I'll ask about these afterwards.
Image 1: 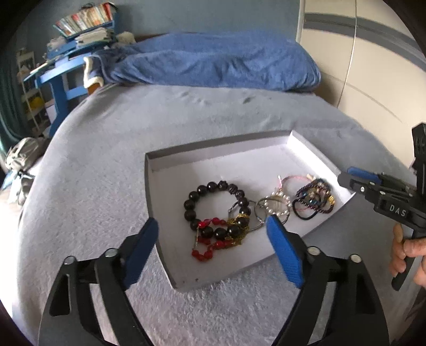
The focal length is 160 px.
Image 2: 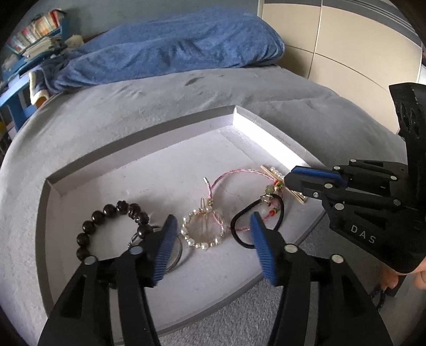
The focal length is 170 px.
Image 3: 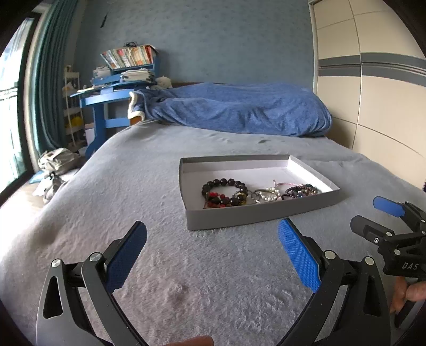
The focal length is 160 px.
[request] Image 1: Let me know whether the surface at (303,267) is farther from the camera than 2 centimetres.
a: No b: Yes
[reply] b
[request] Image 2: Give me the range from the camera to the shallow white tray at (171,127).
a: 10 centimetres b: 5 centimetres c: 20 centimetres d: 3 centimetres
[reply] c
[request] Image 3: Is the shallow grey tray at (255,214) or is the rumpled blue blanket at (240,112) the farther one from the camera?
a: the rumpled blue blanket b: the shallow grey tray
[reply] a
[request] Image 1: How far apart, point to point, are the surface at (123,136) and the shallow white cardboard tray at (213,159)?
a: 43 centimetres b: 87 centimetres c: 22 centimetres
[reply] c
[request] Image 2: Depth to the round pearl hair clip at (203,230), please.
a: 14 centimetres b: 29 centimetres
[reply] a
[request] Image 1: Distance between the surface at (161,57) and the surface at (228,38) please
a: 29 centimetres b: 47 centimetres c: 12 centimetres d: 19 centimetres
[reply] b
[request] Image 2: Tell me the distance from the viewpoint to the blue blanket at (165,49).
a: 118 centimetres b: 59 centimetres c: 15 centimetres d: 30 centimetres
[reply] b
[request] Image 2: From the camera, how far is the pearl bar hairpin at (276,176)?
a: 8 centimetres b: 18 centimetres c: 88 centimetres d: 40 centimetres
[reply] b
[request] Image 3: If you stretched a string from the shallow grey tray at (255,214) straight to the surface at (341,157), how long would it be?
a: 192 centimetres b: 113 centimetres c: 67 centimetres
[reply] c
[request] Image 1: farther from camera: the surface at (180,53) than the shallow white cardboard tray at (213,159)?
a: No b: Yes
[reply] b
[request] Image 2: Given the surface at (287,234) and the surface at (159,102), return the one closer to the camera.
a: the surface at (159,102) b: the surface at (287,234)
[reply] b
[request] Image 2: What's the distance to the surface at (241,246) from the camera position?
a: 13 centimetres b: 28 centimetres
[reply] a
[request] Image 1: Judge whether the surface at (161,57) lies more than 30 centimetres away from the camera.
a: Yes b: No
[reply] a
